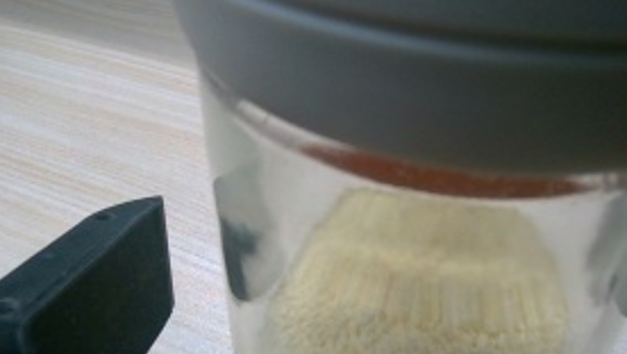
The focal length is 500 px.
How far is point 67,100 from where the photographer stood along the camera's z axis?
28.6 cm

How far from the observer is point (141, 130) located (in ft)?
0.871

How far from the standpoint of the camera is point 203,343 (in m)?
0.182

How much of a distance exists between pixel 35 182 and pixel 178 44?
0.130 metres

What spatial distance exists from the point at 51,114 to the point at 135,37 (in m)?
0.086

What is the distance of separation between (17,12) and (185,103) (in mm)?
176

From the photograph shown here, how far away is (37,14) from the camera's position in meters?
0.363

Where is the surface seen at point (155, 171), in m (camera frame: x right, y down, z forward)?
(-0.074, -0.003, 0.243)

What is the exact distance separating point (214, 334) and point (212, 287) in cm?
2.1

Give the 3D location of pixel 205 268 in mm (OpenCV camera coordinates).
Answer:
(-43, 37, 205)

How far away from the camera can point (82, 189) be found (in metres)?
0.237

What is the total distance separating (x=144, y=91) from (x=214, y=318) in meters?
0.155

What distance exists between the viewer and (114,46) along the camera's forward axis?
0.328 meters

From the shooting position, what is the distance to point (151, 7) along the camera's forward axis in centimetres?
36.6

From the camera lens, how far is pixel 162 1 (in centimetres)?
37.3

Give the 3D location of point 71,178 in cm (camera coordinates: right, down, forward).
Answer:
(-11.2, 0.1, 24.2)

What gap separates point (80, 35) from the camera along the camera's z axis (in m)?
0.340
